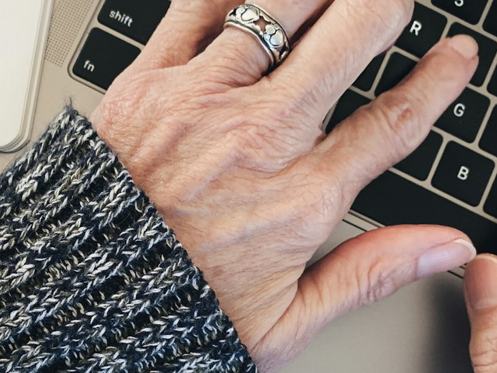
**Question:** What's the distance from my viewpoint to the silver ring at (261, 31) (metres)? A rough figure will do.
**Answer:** 0.29 metres.

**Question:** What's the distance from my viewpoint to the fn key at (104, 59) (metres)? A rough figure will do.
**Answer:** 0.30 metres.

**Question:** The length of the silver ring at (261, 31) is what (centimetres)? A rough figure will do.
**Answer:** 2 centimetres.

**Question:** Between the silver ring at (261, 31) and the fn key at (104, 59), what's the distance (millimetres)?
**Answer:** 53 millimetres.

